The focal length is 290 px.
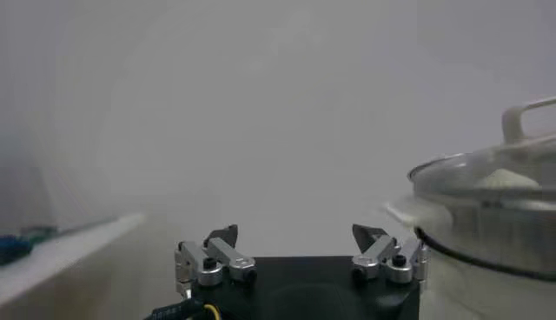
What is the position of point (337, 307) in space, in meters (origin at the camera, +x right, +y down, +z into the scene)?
(0.025, 0.065, 0.127)

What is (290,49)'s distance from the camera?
61.1 centimetres

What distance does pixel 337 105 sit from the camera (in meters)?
0.614

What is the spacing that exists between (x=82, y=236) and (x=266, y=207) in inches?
13.22

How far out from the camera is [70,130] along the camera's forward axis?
0.625 meters

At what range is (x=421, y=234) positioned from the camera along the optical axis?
1.111ft

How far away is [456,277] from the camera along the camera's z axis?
0.278 metres

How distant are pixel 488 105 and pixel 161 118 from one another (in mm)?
709

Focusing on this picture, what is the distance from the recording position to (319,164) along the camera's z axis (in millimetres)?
623

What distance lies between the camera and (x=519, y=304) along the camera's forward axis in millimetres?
234

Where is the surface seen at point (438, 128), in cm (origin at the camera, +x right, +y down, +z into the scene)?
(34.0, -7.4, 61.3)

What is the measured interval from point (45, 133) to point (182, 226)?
0.365 metres

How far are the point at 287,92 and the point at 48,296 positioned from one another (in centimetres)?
71.0

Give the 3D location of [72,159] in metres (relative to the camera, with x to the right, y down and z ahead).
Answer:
(-0.465, -0.007, 0.630)

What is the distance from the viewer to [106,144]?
24.69 inches

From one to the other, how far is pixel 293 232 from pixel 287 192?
0.090 metres

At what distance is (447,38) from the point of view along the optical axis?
60.4cm

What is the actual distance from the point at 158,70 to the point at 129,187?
266 millimetres
